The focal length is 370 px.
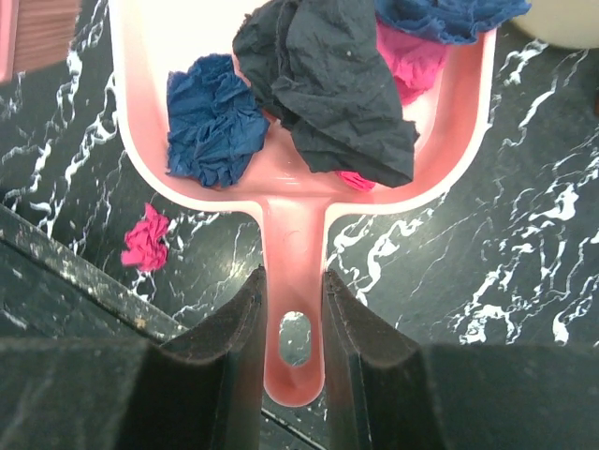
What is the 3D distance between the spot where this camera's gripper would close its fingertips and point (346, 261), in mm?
257

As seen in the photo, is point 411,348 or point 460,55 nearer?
point 411,348

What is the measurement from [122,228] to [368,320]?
37.3 cm

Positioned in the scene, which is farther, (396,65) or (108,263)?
(108,263)

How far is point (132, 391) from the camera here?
3.3 cm

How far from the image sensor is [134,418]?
3.3cm

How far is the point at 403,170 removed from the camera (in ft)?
0.443

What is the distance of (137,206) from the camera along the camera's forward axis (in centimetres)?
39.7

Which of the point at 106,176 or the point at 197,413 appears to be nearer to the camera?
the point at 197,413

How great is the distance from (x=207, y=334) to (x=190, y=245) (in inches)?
13.11

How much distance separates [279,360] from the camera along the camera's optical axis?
14.7 centimetres

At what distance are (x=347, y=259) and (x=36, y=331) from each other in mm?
358

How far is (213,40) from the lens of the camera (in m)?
0.152

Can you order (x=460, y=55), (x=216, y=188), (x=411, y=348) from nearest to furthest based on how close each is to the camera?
1. (x=411, y=348)
2. (x=460, y=55)
3. (x=216, y=188)

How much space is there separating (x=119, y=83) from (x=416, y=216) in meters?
0.326

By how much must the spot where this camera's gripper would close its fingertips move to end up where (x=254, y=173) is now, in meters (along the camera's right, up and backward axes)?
(-0.019, 0.044, -0.017)

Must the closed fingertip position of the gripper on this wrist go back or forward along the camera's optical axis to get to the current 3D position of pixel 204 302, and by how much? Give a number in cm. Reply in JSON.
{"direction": "forward", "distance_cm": 25.5}

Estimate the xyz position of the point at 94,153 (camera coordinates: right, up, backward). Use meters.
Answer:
(-0.222, 0.081, -0.393)

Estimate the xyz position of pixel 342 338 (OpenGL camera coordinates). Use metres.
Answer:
(0.009, -0.025, -0.082)

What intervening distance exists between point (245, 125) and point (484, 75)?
9.1 cm

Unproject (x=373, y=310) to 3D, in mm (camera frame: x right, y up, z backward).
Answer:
(82, -90, -405)

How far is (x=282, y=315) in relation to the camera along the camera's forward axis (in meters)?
0.146

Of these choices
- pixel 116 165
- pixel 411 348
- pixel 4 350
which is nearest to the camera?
pixel 4 350

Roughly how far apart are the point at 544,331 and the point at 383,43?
0.401 metres

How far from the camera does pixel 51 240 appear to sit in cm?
40.2

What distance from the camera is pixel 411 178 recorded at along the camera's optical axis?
13.6cm

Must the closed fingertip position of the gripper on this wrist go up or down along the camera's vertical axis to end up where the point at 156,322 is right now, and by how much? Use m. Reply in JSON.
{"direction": "down", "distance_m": 0.086}
